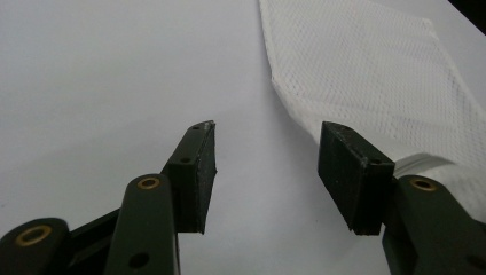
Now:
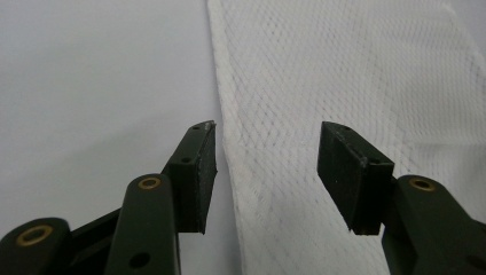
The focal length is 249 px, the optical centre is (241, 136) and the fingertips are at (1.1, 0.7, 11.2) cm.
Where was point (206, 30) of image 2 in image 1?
[258, 27]
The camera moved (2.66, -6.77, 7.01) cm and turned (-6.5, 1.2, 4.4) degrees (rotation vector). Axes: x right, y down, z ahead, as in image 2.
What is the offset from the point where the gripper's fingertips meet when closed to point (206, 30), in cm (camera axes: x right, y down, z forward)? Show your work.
In image 1: (258, 27)
Lens distortion: small
With the camera's turn undone = (258, 27) rotated by (6.5, -1.2, -4.4) degrees = (244, -9)
Shift in y = -9 - 30 = -39 px
Pixels from centre = -9 - 136 = -145 px
Depth = (focal length * move down - pixels from centre * move ahead) / shift = (249 * (-6.77) - (-145) * 7.01) / (-39) = (-1685.73 - (-1016.45)) / (-39) = -669.28 / (-39) = 17.2 cm
Right of the camera = (x - centre x) * depth / focal length = (206 - 241) * 17.2 / 249 = -2.4 cm
Down from the camera = (y - centre y) * depth / focal length = (30 - 136) * 17.2 / 249 = -7.3 cm
From the fingertips = (right, down, depth) - fingertips = (-2.4, -7.3, 17.2) - (1.1, 0.7, 11.2) = (-3.5, -8.0, 6.0) cm
Would closing now pinch that exact spot? no
